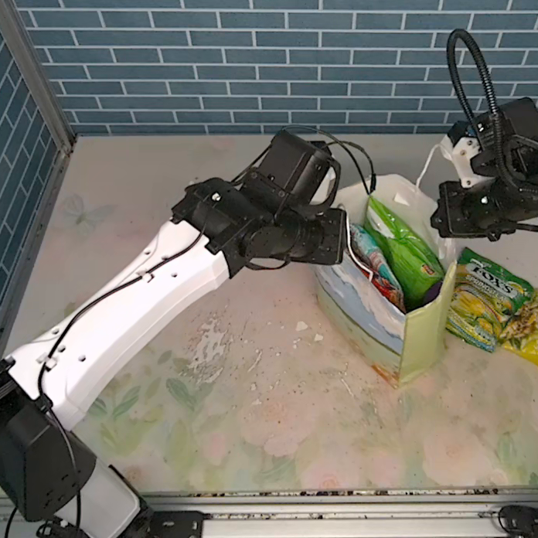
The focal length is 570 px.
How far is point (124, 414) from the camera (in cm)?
86.4
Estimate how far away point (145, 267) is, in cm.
47.8
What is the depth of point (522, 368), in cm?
91.1
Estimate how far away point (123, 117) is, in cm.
123.4
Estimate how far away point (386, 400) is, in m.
0.881
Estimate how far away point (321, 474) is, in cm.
81.4
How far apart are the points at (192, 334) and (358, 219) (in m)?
0.337
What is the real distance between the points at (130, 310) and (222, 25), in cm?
72.0
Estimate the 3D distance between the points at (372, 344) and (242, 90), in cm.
61.4
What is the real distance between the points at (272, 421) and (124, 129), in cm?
72.8
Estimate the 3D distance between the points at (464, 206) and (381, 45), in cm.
50.9
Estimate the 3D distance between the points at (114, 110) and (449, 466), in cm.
93.2
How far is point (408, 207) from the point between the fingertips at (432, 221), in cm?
6.3
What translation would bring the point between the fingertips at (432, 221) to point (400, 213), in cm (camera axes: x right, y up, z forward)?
-3.3, 0.7, 7.8
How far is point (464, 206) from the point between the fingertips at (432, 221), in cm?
10.9
